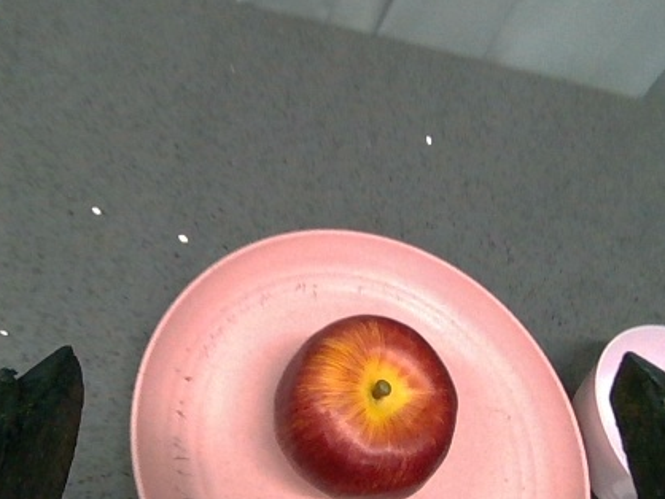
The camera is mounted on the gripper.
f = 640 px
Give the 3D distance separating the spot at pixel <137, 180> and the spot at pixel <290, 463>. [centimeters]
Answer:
20.3 centimetres
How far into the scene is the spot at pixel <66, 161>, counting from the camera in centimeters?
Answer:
37.7 centimetres
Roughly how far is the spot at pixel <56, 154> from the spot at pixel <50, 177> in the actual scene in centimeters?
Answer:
1.9 centimetres
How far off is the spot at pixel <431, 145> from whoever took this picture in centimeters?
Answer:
48.7 centimetres
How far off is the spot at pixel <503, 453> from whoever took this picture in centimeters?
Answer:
33.9 centimetres
